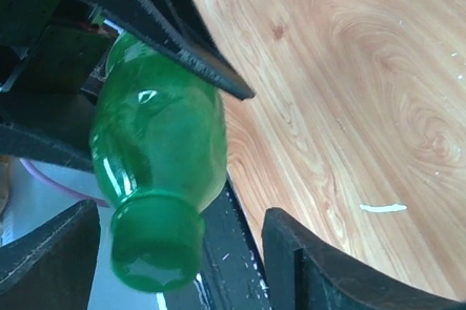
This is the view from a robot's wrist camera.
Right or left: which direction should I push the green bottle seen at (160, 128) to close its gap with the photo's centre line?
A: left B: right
B
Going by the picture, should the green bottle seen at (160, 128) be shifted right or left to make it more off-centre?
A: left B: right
A
